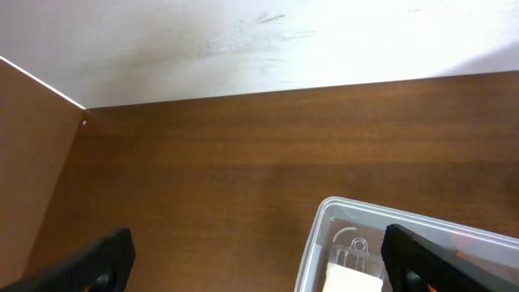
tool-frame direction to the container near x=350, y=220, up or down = Down
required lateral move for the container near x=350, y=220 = Right
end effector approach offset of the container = 23 centimetres
